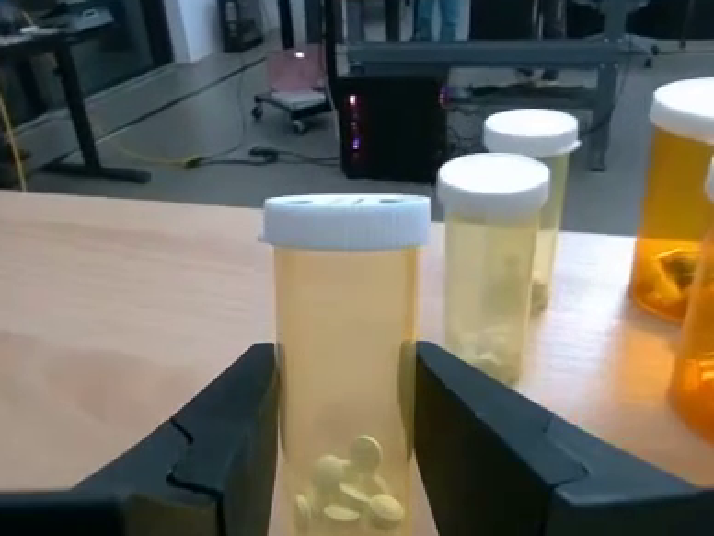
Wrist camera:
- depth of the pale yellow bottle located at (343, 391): 0.10 metres
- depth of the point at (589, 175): 2.70 metres
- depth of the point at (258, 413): 0.08 metres
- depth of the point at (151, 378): 0.18 metres
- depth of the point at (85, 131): 3.07 metres
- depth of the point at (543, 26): 2.63 metres
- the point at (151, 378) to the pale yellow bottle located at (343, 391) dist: 0.11 metres
